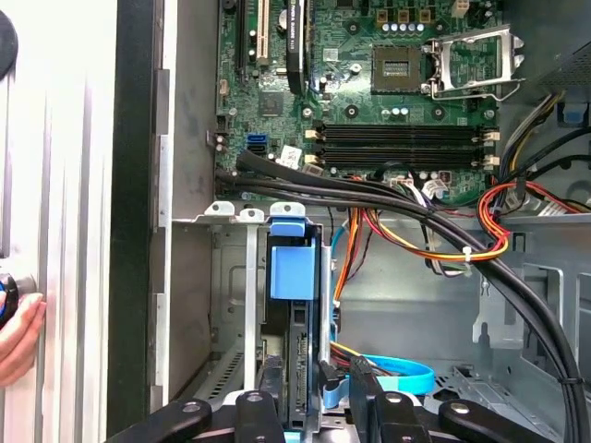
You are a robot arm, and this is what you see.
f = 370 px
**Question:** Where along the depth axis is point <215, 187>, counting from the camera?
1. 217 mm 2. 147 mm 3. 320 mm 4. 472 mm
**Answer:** 3.

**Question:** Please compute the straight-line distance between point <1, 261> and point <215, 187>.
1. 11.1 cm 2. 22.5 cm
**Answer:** 2.

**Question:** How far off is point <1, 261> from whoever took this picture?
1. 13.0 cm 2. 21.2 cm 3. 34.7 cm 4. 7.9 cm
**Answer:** 3.

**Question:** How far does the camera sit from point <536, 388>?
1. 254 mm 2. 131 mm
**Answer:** 1.

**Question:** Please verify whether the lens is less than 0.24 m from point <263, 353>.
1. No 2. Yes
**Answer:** 2.

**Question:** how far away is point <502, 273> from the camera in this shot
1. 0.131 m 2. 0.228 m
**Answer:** 2.

